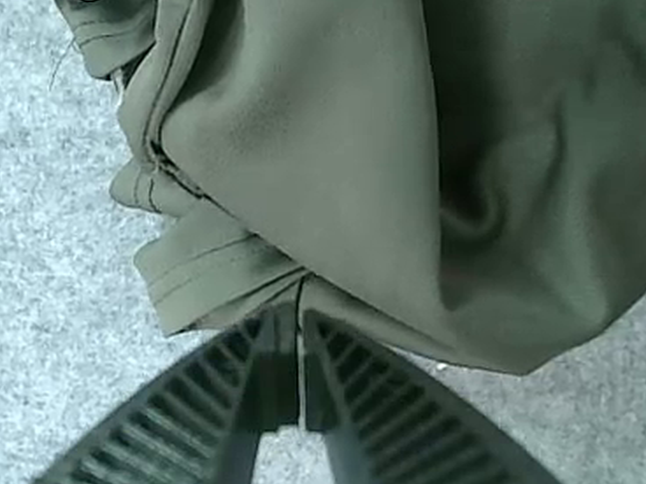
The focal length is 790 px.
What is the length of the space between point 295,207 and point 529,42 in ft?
0.253

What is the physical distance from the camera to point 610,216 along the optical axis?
195 millimetres

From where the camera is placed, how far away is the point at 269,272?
0.232 metres

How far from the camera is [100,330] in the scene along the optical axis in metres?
0.316

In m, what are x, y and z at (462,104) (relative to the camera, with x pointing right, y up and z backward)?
(0.038, 0.037, -0.212)

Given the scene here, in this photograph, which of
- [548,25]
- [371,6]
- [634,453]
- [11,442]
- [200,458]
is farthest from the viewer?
[11,442]

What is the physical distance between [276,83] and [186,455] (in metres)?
0.107

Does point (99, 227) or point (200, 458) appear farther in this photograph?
point (99, 227)

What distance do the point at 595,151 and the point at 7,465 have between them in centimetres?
26.8

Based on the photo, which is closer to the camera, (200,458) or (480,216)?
(200,458)

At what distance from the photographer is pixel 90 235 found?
1.028 ft

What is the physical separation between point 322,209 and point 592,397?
0.428 ft

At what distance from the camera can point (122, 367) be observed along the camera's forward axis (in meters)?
0.316

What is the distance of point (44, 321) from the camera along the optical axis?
12.75 inches

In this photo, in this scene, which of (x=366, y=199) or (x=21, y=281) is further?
(x=21, y=281)

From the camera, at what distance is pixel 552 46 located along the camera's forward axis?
20.3 cm

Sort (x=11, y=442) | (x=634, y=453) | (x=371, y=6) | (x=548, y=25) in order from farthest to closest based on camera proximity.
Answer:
1. (x=11, y=442)
2. (x=634, y=453)
3. (x=548, y=25)
4. (x=371, y=6)

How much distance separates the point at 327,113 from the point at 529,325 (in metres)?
0.070

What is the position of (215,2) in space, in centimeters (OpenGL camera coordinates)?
(-2.7, 6.1, -19.7)

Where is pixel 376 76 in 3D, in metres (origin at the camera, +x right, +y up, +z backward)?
(0.012, 0.038, -0.178)

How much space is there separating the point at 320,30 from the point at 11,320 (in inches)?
8.34

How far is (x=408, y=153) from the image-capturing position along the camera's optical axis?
0.178 meters

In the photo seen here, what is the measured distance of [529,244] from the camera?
0.658 ft
